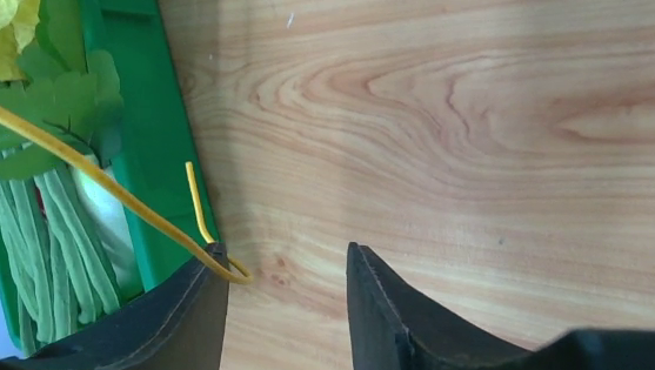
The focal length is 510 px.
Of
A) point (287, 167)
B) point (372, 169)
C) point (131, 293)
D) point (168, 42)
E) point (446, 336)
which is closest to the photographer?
point (446, 336)

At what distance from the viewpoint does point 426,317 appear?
9.1cm

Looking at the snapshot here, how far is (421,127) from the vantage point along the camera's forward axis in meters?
0.220

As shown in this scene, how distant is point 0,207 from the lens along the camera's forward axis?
10.96 inches

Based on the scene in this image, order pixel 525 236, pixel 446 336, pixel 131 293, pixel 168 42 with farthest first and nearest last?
pixel 168 42 > pixel 131 293 > pixel 525 236 > pixel 446 336

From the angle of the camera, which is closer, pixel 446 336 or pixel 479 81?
pixel 446 336

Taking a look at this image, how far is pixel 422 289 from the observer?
0.228 metres

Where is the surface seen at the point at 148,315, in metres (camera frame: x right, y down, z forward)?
(-0.033, 0.024, 0.089)

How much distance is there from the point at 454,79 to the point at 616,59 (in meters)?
0.056

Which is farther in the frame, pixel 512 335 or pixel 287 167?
pixel 287 167

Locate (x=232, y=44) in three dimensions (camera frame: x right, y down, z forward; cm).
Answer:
(-5.4, -8.0, 28.5)

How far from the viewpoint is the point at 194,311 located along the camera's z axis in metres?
0.098

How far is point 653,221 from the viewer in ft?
0.569

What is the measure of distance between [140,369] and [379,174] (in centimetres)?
18.0

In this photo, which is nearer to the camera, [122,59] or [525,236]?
[525,236]

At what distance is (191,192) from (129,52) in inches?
3.46

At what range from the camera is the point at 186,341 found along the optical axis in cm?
9.0

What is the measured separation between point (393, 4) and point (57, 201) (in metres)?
0.195

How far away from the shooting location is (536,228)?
19.6cm

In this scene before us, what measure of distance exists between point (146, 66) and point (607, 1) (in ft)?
0.760

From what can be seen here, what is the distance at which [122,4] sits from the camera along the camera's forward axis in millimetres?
289

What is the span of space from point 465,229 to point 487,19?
8.3cm

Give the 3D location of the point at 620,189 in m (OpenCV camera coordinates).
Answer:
(0.099, 0.002, 0.178)
